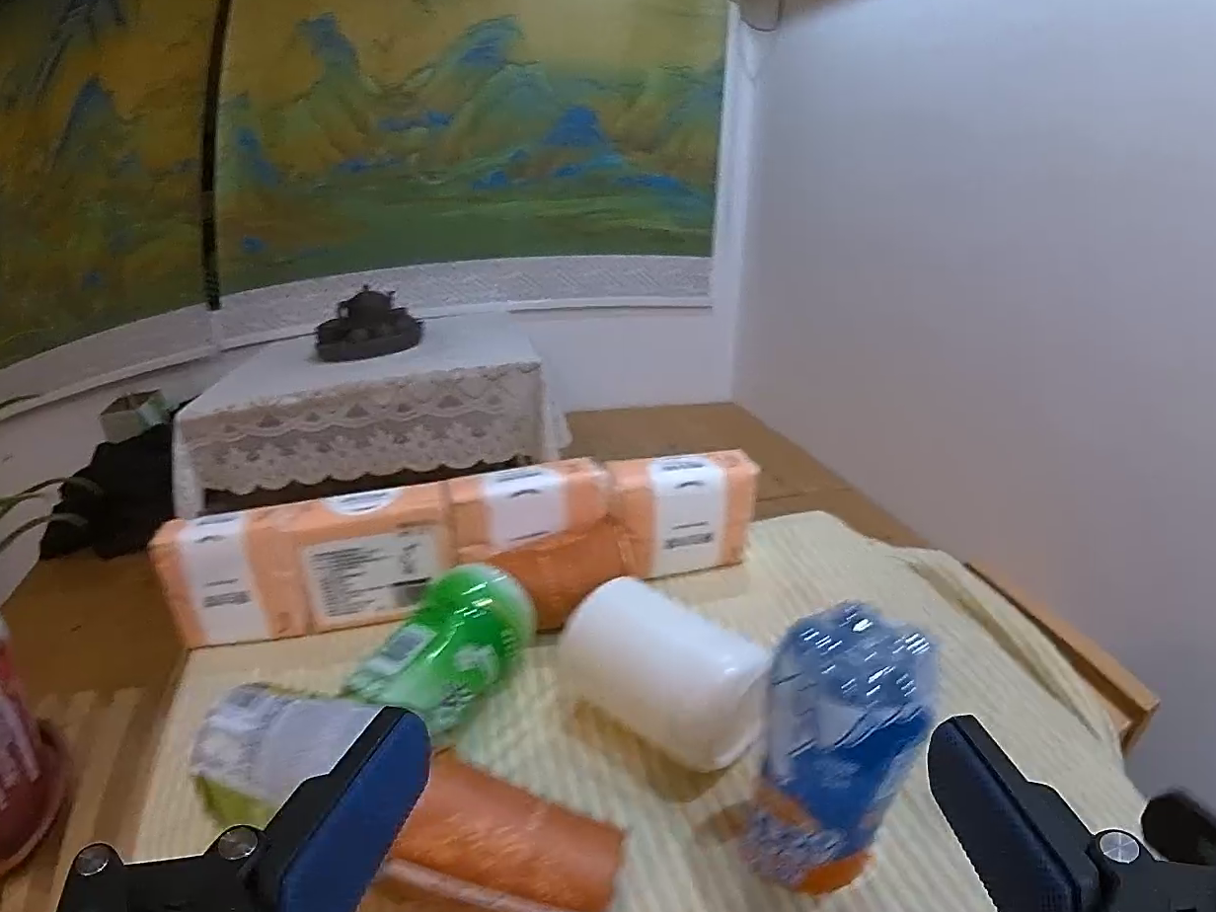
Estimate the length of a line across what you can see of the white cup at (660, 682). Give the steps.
Real size ≈ 6.8 cm
Edges: (634, 731), (698, 614)
Size in pixels = √((698 - 634)² + (731 - 614)²) = 133 px
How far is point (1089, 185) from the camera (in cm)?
67.0
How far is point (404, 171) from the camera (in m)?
1.297
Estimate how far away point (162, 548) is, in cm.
30.2
